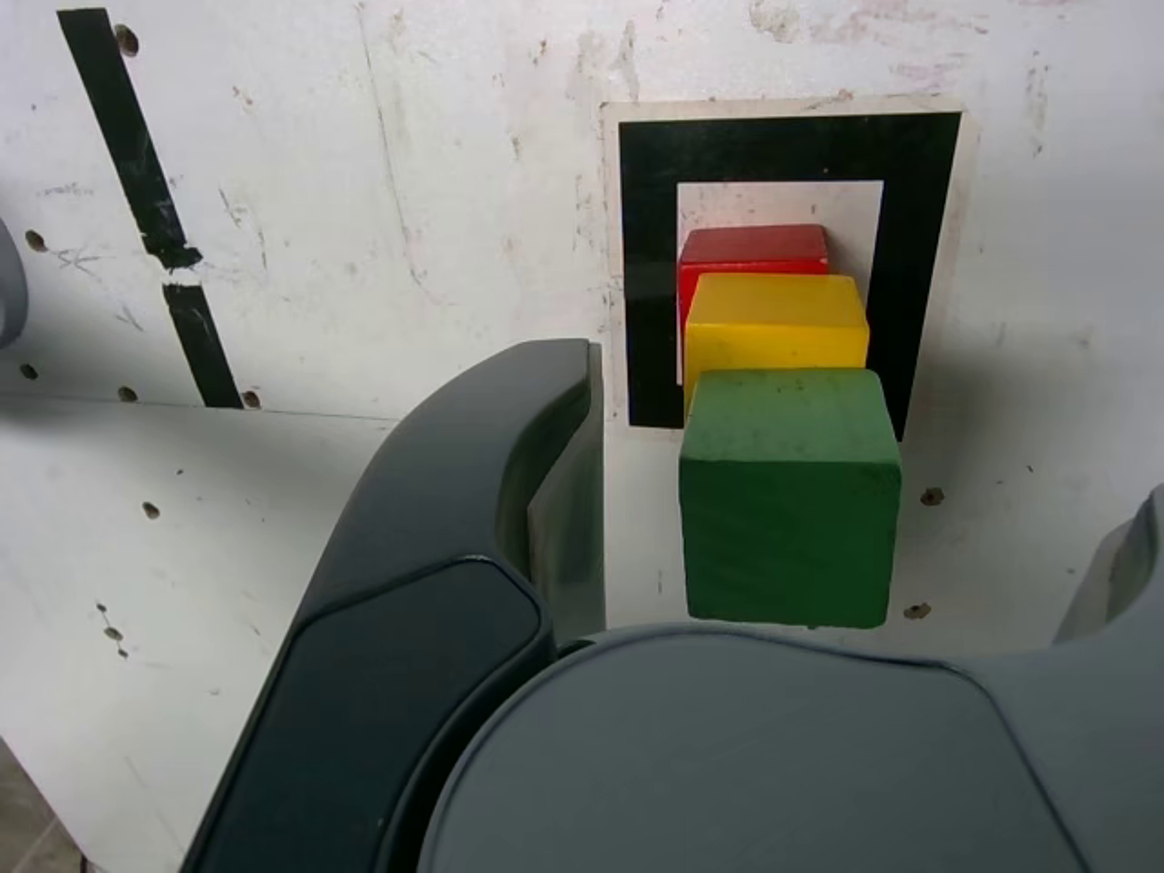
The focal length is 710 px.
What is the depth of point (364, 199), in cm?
25.0
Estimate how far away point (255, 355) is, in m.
0.30
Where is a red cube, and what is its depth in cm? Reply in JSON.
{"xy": [777, 246], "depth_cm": 20.3}
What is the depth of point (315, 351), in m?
0.29
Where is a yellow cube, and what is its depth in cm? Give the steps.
Position in the image: (750, 322)
Opposite edges: (686, 341), (866, 341)
Apparent span = 866 − 686 = 180 px
Actual span ≈ 4.0 cm
Depth = focal length × actual span ÷ apparent span = 710 × 4.0 ÷ 180 = 15.8 cm
